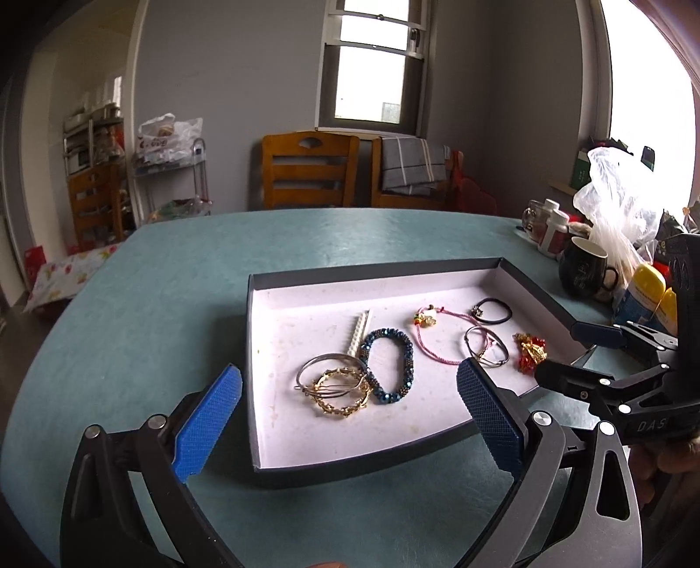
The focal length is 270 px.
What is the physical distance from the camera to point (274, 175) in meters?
1.068

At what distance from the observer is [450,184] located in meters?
1.097

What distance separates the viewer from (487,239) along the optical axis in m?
0.473

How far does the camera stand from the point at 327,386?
0.590 feet

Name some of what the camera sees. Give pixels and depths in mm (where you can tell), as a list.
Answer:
- white plastic bag [617, 206]
- grey bangle [486, 352]
- pink cord bracelet [438, 339]
- black mug [584, 273]
- blue beaded bracelet [390, 365]
- dark shallow box [350, 470]: 117 mm

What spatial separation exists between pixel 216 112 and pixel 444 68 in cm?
110.4

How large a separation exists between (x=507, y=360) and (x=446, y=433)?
4.94 inches

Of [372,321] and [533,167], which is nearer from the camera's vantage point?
[372,321]

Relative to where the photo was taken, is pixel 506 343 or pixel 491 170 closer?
pixel 506 343

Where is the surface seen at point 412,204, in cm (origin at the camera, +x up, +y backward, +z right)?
(37.0, -112.7, 27.4)

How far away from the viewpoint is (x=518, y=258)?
0.415 metres

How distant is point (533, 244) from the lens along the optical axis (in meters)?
0.485

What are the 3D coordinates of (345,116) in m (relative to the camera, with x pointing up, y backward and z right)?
(0.855, -1.138, -0.025)

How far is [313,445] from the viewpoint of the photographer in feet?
0.473

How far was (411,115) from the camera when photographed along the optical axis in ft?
3.837

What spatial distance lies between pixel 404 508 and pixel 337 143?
1.194m

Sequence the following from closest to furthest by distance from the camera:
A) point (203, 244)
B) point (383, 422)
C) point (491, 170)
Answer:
point (383, 422) → point (203, 244) → point (491, 170)

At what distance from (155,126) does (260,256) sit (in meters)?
0.949
